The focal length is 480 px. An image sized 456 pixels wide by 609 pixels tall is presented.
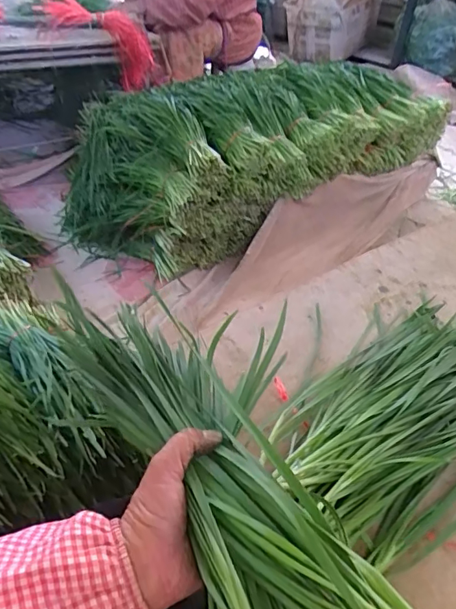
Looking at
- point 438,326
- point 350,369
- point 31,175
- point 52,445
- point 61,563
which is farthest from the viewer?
point 31,175

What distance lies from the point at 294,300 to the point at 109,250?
33.45 inches

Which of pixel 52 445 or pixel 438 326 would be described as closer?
pixel 438 326

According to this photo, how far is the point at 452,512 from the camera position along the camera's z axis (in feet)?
1.412

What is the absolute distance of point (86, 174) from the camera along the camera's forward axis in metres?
1.523

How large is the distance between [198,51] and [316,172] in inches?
32.57

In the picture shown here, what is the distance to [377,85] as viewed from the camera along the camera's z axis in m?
1.594

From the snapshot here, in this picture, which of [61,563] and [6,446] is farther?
[6,446]

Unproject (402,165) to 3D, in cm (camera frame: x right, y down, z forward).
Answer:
(56.0, -44.5, 153.5)

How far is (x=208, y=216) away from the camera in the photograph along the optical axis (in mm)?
1256

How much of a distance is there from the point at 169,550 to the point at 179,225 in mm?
989

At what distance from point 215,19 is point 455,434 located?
180.4 centimetres

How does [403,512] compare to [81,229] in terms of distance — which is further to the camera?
[81,229]

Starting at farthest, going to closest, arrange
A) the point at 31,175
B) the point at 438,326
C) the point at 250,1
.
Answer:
the point at 250,1, the point at 31,175, the point at 438,326

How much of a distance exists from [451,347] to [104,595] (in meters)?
0.459

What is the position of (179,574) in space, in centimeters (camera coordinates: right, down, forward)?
(-3.1, 17.1, 30.3)

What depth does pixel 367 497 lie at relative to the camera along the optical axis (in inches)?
16.44

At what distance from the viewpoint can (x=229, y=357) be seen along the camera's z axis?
0.582 meters

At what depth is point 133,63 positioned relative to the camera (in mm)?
1727

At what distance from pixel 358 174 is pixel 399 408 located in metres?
1.098

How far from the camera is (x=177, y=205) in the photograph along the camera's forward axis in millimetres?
1182

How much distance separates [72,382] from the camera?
814 mm

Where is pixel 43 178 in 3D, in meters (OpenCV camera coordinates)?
(-0.648, -0.444, 1.687)
